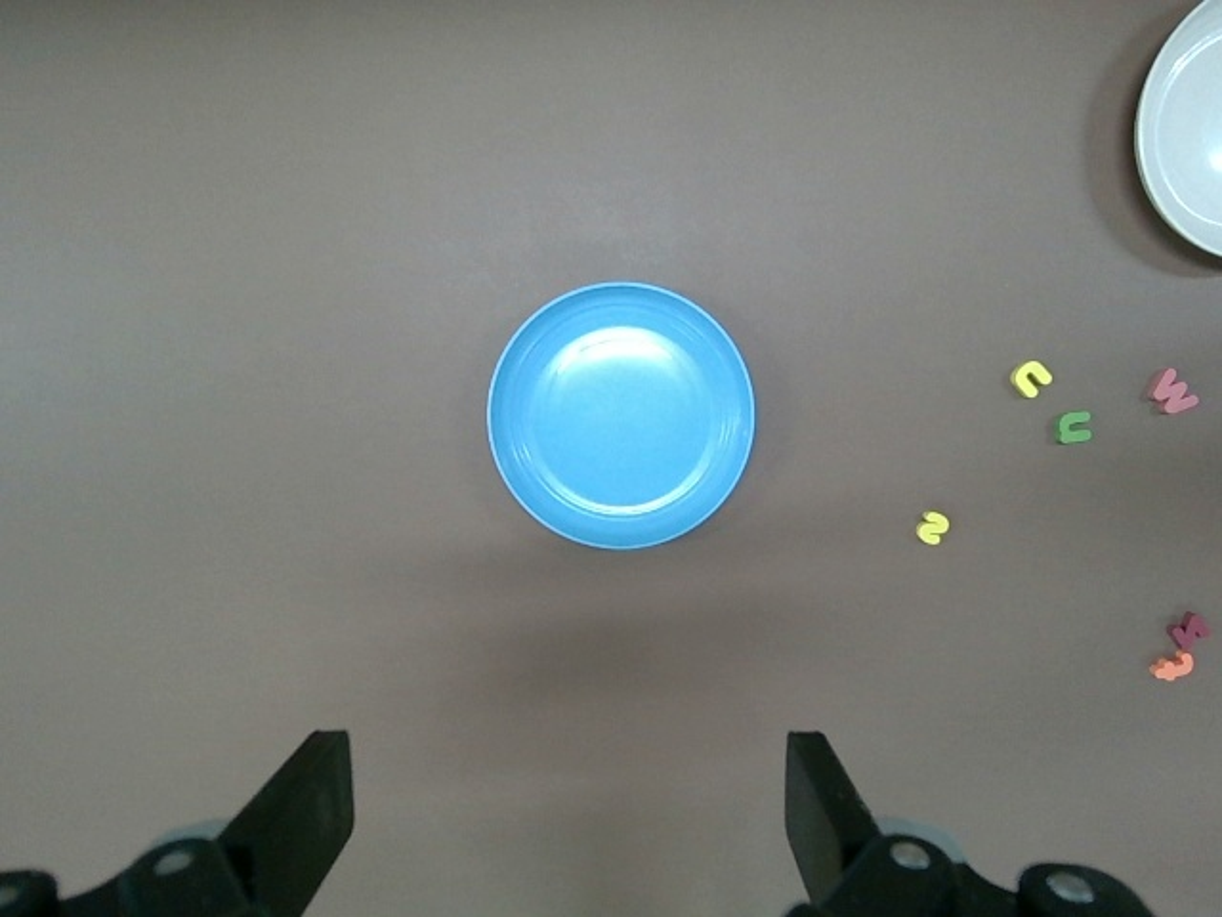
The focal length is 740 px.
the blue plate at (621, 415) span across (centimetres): 19.5
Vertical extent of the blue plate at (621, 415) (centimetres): 2.0
